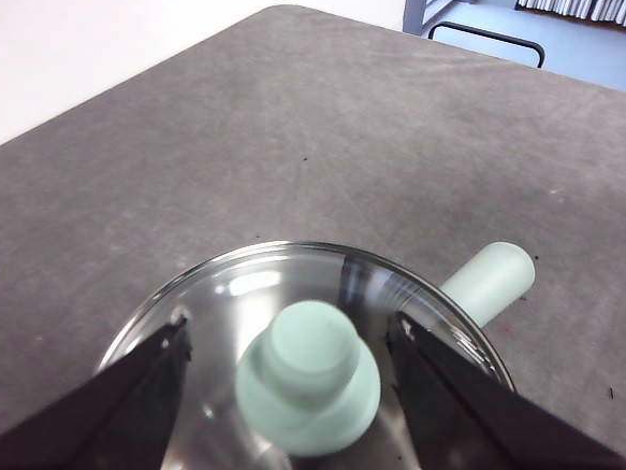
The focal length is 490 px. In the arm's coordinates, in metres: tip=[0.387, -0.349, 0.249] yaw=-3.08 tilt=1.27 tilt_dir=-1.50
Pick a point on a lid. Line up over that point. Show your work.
Lid: at (307, 376)
Going straight down, the gripper lands at: (301, 431)
Error right in the image ≈ 0.002 m
Error up in the image ≈ 0.008 m
Image right, in the arm's axes = (cos(yaw), sin(yaw)) = (cos(-3.08), sin(-3.08)) = (-0.998, -0.062)
Image up, in the arm's axes = (-sin(yaw), cos(yaw)) = (0.062, -0.998)
Move = error right × image right + error up × image up = 0.002 × (-0.998, -0.062) + 0.008 × (0.062, -0.998) = (-0.002, -0.008) m
Target = tip + move = (0.387, -0.349) + (-0.002, -0.008) = (0.385, -0.357) m
Distance to move = √((-0.002)² + (-0.008)²) = 0.008 m
Lined up before moving (within 0.02 m)? 0.008 < 0.02, so yes
